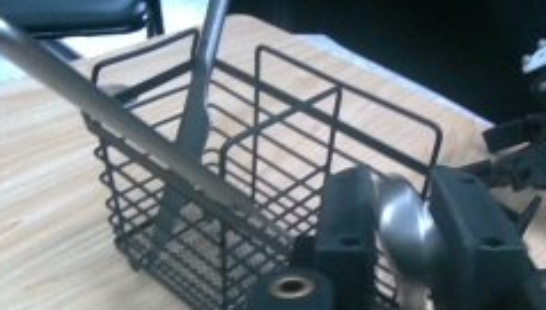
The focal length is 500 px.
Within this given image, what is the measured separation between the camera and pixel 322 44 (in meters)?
1.699

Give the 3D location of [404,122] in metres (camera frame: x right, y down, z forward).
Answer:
(0.136, -0.033, 0.503)

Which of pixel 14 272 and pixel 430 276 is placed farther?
pixel 14 272

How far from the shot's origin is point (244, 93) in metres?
0.529

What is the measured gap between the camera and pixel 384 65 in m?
1.561

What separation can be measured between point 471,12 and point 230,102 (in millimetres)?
986

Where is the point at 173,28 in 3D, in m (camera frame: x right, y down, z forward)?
(-0.378, -0.490, 2.085)

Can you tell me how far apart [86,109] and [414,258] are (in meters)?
0.102

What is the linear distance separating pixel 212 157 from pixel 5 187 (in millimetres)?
150

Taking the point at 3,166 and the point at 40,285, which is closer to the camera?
the point at 40,285

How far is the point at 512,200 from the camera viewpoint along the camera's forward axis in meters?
0.397

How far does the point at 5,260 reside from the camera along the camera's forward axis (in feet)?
1.123

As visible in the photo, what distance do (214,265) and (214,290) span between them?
23 millimetres

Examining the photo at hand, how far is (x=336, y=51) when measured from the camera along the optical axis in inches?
65.94

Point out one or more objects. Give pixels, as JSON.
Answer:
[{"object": "utensil", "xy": [407, 242]}]

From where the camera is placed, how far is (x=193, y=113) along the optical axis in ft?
0.970

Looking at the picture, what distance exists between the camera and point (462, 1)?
1.270 meters

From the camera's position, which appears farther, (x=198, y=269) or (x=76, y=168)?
(x=76, y=168)
